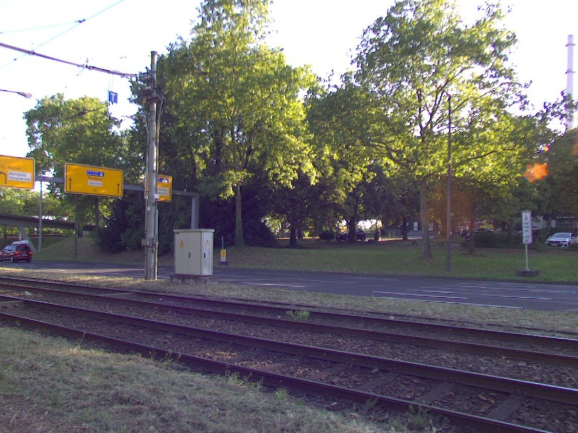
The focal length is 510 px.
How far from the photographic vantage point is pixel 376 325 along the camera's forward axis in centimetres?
1002

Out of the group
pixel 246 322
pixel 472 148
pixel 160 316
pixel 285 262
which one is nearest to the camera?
pixel 246 322

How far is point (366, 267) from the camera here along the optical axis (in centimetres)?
3319

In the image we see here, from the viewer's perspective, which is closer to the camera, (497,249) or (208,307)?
(208,307)

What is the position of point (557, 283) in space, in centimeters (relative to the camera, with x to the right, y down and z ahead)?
(1218, 297, 2419)

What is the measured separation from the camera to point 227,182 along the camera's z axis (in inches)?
1625

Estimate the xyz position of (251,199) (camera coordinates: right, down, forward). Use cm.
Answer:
(-362, -150, 4776)

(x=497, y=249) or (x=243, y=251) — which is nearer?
(x=243, y=251)

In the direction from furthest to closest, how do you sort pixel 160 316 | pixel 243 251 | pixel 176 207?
1. pixel 176 207
2. pixel 243 251
3. pixel 160 316

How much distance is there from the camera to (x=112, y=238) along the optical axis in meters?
53.4

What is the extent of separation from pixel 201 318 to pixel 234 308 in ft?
5.71

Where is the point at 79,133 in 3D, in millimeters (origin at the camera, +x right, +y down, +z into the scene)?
(-23390, -8959, 55838)

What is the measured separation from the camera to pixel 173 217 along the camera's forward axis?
48468 mm

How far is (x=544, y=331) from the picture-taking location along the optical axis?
29.6 ft

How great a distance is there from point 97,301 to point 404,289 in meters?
11.2

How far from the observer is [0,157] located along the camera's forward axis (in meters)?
31.0

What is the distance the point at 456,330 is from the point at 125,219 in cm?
4647

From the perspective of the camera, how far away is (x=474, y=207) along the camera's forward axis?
3922cm

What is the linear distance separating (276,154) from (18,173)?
17615 mm

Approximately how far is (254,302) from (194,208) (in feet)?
102

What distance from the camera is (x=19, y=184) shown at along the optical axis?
31.9 metres

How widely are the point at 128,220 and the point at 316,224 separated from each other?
19.7 m

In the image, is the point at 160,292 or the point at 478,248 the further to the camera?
the point at 478,248
